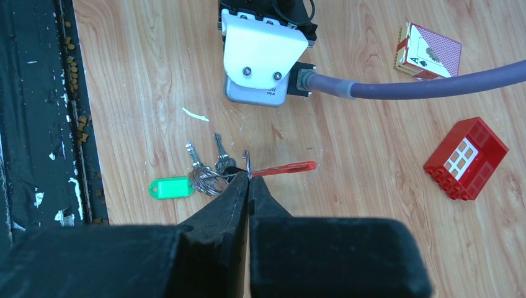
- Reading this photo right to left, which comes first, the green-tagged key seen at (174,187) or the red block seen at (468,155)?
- The red block
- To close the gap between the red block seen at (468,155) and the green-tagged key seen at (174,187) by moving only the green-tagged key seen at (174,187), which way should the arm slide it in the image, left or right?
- Right
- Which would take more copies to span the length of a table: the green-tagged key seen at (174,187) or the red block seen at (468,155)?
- The green-tagged key
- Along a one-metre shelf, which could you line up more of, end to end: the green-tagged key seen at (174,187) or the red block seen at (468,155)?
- The green-tagged key
